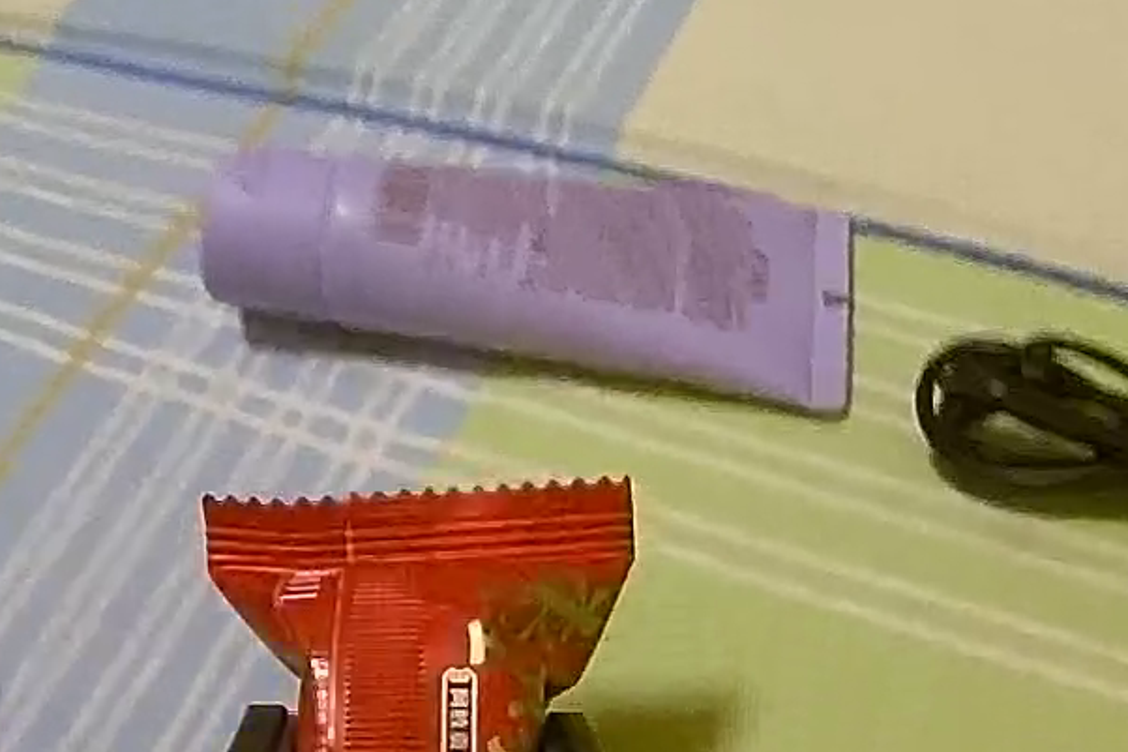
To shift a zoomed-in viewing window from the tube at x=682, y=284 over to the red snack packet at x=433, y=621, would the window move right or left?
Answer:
left
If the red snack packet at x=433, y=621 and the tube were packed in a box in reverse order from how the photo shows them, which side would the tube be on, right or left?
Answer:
left
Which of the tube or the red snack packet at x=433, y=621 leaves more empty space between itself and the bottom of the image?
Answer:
the tube
